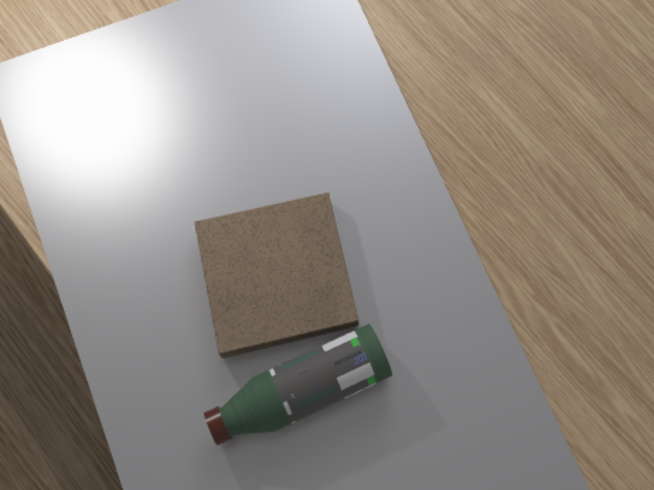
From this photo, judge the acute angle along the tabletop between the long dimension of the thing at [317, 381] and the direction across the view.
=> 24 degrees
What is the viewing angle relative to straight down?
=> 14 degrees
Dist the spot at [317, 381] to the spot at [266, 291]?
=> 96 mm
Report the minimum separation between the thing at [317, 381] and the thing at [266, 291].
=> 6 mm
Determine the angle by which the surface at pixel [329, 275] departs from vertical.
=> 90 degrees
